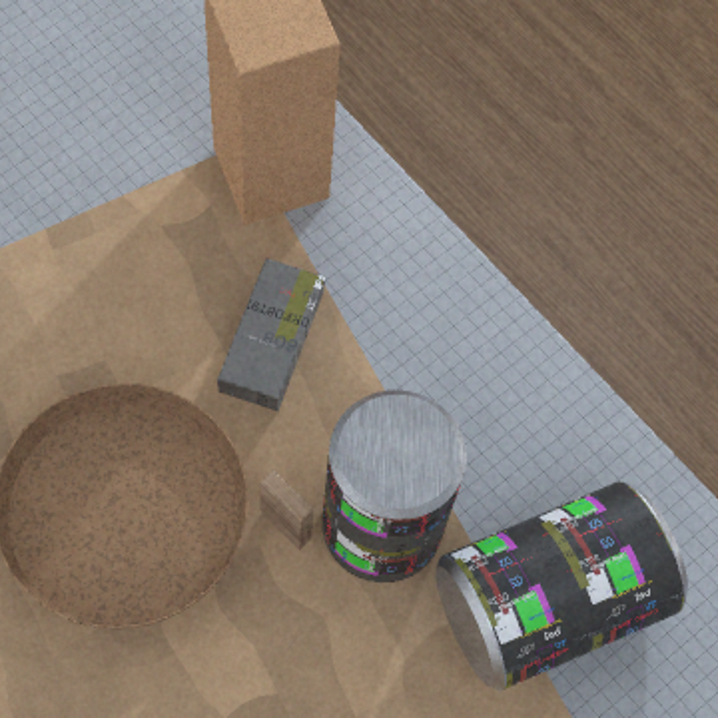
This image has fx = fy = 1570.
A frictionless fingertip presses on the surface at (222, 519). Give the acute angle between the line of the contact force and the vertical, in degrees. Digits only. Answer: 0
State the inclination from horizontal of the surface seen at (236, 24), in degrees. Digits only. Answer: 0
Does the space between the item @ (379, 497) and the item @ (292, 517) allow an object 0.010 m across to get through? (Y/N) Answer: N
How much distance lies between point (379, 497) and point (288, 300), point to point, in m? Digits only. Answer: 0.187
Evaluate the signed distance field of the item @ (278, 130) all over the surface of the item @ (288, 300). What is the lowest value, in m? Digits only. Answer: 0.034
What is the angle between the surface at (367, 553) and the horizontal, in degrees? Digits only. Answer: 90
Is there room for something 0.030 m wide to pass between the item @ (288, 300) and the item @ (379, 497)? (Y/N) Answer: Y
